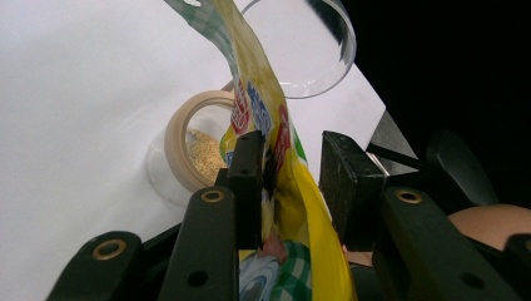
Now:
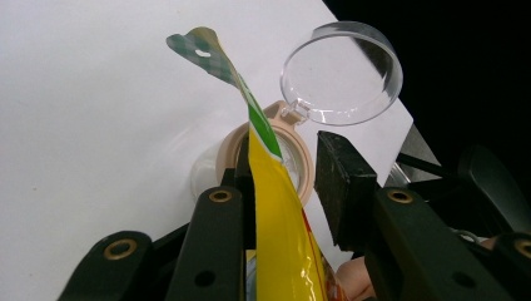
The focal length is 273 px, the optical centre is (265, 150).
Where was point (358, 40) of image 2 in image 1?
[308, 0]
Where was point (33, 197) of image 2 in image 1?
out of view
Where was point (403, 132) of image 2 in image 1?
[376, 119]
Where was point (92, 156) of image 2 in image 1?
[31, 133]
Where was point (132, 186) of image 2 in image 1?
[79, 167]
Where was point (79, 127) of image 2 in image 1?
[16, 102]
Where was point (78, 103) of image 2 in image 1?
[14, 76]
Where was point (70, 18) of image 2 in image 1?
out of view
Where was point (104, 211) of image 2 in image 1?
[45, 193]
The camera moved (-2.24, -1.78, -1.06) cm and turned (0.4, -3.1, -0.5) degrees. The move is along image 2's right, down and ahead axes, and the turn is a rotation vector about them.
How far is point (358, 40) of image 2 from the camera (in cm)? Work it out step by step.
Match in image 1: (308, 0)
Lens distortion: small
Without the rotation = (308, 0) rotated by (-0.4, 3.1, 0.5) degrees = (324, 1)
Parallax in y = 1 - 40 = -39 px
Pixels from centre = 1 - 150 = -149 px
Depth = (focal length * move down - pixels from centre * move ahead) / parallax = (273 * (-1.78) - (-149) * (-1.06)) / (-39) = (-485.94 - 157.94) / (-39) = -643.88 / (-39) = 16.5 cm
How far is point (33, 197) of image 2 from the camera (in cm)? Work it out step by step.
Match in image 1: out of view, so can't triangulate
Depth: about 20.3 cm
